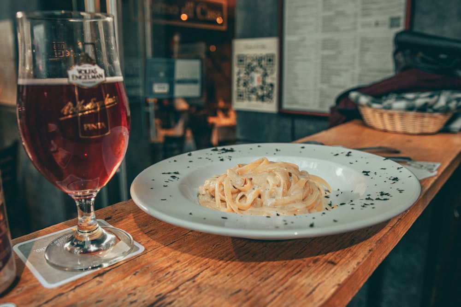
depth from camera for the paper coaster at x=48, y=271 413 mm
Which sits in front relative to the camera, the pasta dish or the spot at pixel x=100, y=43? the spot at pixel x=100, y=43
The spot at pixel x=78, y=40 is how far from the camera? 410 mm
